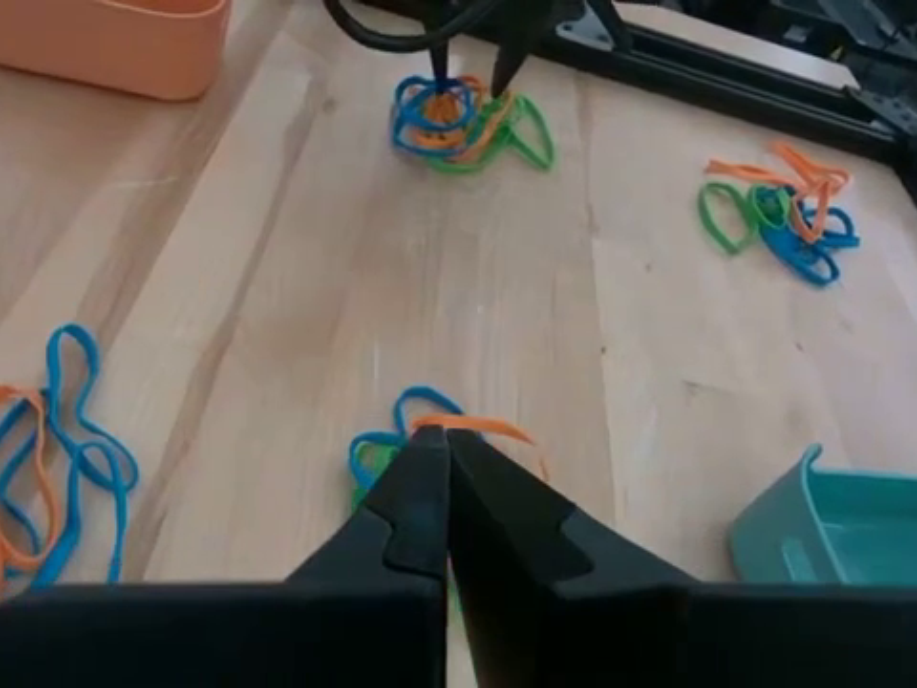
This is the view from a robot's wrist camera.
<question>Tell me the sideways distance I'd have to cover to line up with the teal basket near [843, 526]. (in centimetres)</question>
<answer>Right 20.9 centimeters.</answer>
<question>Which vertical way does the arm shift, in its camera's picture, to aim straight at the teal basket near [843, 526]?</question>
<answer>Down.</answer>
